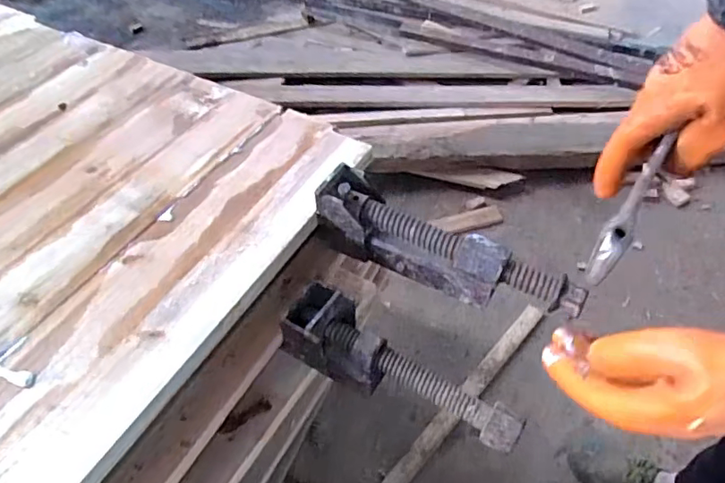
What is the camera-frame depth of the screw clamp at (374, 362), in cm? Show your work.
Edge pixels: (296, 300), (508, 452)
Physical span across the line of sight ≈ 20.8 cm
Span in the image = √((508 - 296)² + (452 - 300)²) = 261 px
Focal length ≈ 550 px
Distance = focal length · physical span / span in the image = 550 · 20.8 / 261 = 43.8 cm
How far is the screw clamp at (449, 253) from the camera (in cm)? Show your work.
Edge pixels: (320, 188), (578, 316)
Physical span across the line of sight ≈ 23.7 cm
Span in the image = √((578 - 320)² + (316 - 188)²) = 288 px
Distance = focal length · physical span / span in the image = 550 · 23.7 / 288 = 45.3 cm
